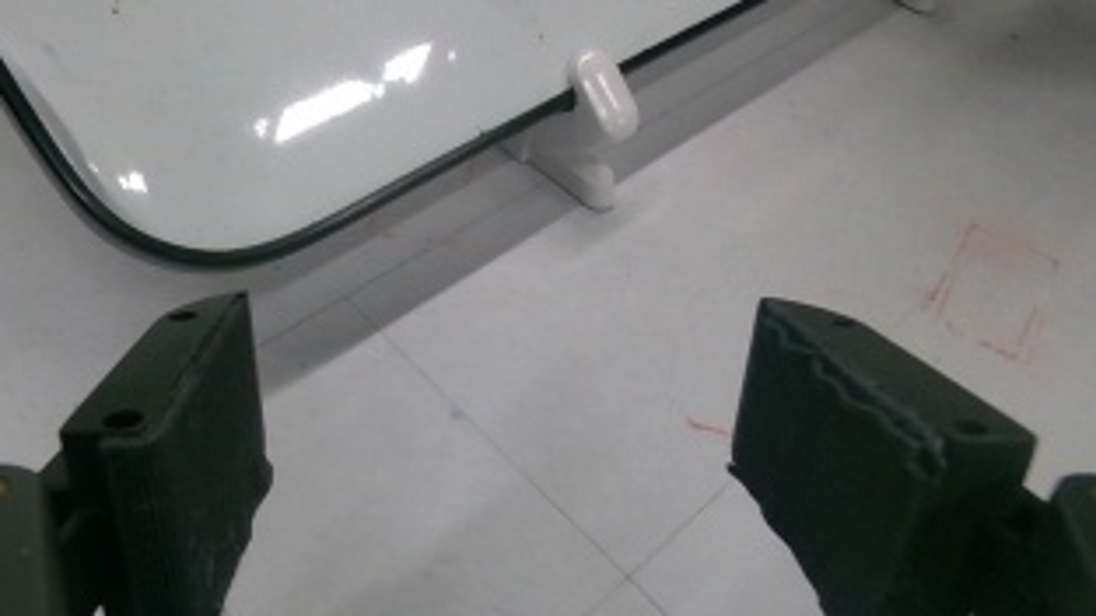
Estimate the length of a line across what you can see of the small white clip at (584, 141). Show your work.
True size ≈ 3.1 cm
Edges: (555, 181), (624, 89)
Apparent size = √((624 - 555)² + (181 - 89)²) = 115 px
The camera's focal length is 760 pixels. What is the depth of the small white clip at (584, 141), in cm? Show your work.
Depth = focal length · true size / apparent size = 760 · 3.1 / 115 = 20.5 cm
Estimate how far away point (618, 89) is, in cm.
18.4
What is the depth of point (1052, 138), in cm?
23.9
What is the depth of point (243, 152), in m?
0.15
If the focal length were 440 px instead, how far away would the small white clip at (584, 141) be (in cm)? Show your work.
Depth = focal length · true size / apparent size = 440 · 3.1 / 115 = 11.9 cm
